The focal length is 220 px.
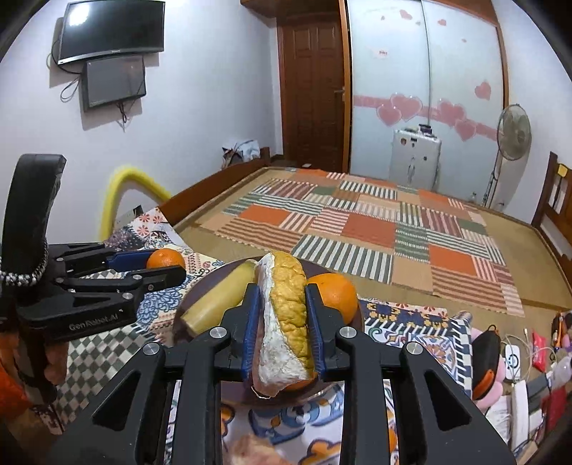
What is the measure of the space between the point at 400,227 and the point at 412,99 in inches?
56.14

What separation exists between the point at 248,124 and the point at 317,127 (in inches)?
33.13

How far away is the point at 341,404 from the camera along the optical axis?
14.6 cm

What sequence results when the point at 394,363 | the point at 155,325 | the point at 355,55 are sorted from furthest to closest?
the point at 355,55 > the point at 155,325 > the point at 394,363

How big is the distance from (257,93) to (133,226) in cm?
214.9

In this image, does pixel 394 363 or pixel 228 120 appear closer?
pixel 394 363

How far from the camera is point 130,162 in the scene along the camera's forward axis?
1.047 meters

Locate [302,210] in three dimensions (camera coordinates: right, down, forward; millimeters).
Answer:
(89, -104, 841)

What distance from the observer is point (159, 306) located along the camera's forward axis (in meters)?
0.249

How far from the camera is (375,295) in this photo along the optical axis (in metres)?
0.473

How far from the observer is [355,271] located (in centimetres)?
54.4

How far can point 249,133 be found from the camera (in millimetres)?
2129

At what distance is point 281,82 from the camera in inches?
87.30

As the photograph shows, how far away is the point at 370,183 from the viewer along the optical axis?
3.497 feet

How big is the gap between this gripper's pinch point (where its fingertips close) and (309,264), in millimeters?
151

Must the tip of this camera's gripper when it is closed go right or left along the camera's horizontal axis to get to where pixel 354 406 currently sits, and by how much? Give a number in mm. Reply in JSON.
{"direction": "right", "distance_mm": 20}

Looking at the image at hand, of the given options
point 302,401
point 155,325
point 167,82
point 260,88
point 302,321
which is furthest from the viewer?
point 260,88

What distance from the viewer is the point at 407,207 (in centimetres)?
83.5

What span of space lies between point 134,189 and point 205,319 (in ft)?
4.274

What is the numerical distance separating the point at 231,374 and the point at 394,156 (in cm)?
169.9

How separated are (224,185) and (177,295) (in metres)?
0.826

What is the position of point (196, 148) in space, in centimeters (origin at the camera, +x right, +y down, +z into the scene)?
(-63.9, -68.6, 153.1)

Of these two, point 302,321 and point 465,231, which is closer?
point 302,321

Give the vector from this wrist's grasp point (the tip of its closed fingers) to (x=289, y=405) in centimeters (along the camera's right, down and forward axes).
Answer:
(0.7, 8.8, 0.0)

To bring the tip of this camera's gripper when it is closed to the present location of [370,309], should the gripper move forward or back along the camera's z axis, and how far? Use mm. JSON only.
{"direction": "forward", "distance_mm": 103}

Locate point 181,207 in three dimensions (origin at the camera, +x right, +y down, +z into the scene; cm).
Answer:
(-37.9, -11.4, 79.7)

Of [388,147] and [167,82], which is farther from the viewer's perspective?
[388,147]
